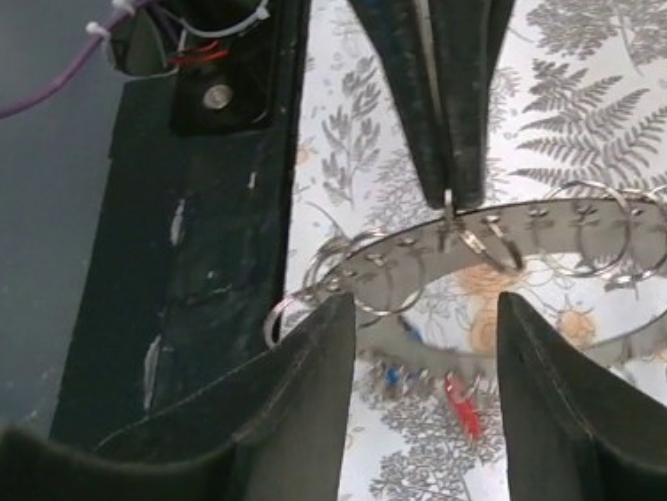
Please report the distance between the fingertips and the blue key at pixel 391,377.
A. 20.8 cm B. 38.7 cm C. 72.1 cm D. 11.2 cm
A
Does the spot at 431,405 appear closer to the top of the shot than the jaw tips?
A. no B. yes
A
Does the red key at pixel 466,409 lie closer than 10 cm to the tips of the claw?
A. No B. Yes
A
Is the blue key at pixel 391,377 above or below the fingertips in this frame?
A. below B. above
A
